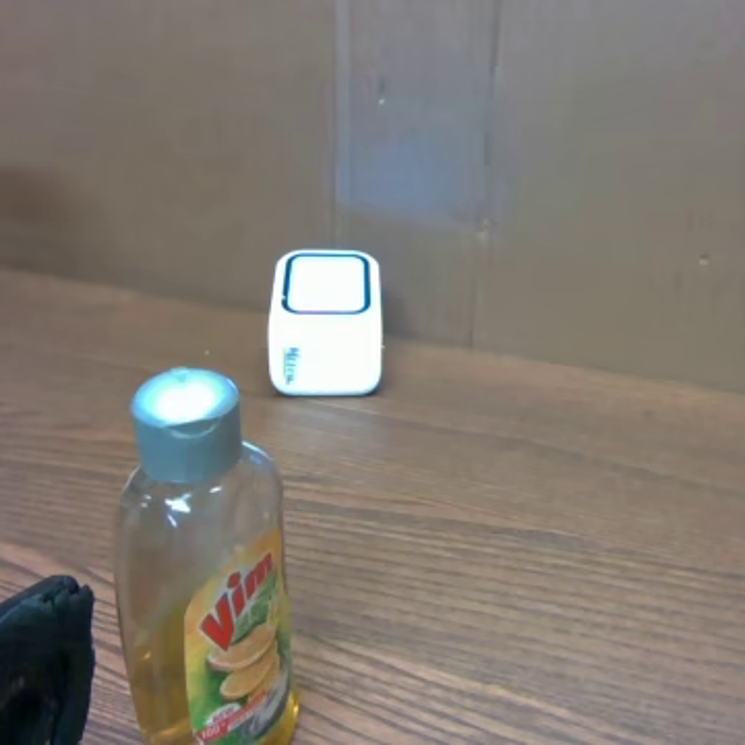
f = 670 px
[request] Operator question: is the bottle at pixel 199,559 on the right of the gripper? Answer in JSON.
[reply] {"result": false}
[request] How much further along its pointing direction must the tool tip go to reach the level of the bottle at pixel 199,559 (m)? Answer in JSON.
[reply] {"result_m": 0.096}
